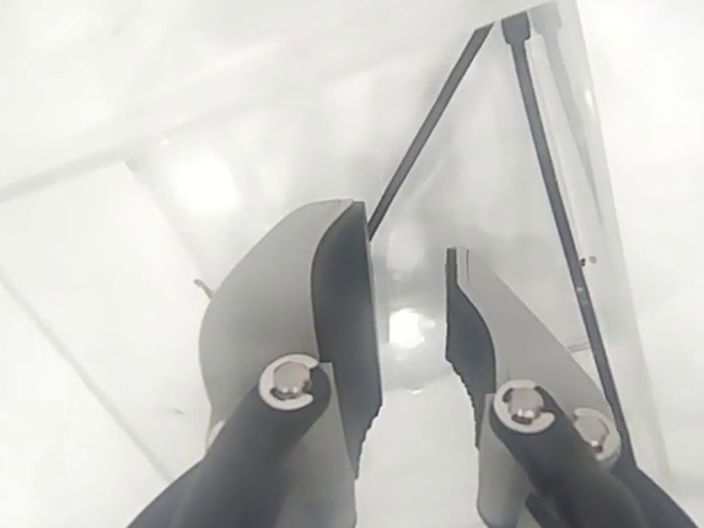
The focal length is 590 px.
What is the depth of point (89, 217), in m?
0.137
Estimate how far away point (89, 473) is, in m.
0.184
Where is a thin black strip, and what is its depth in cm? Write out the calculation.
Location: (453, 81)
Endpoints: (368, 230), (485, 25)
Apparent size = sqrt((485 - 368)^2 + (230 - 25)^2) = 236 px
Real size ≈ 4.9 cm
Depth = focal length * real size / apparent size = 590 * 4.9 / 236 = 12.2 cm
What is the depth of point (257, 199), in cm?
13.2
